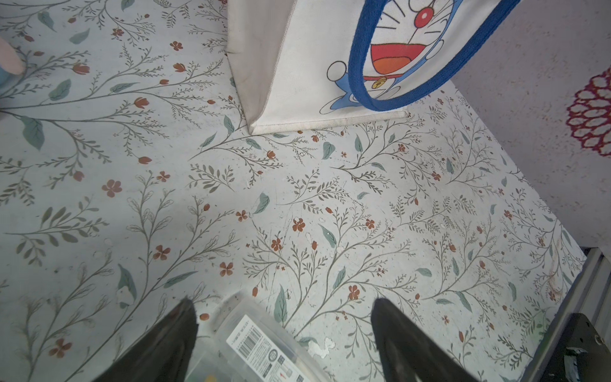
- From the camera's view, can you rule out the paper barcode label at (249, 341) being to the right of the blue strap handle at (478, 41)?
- yes
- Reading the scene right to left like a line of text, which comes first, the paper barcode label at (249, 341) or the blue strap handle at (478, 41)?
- the blue strap handle
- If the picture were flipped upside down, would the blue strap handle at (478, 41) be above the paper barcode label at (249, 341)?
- no
